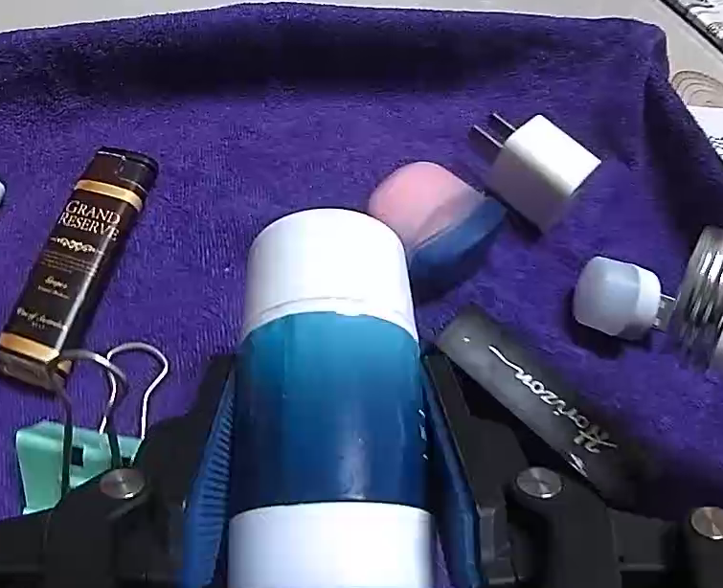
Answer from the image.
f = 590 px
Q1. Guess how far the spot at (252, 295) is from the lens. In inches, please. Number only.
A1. 4.5

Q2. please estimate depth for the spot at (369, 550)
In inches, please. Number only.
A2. 3.3

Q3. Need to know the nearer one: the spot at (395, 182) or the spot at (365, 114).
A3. spot at (395, 182)

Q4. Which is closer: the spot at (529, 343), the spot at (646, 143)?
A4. spot at (529, 343)

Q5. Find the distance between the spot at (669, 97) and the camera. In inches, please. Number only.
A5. 8.2

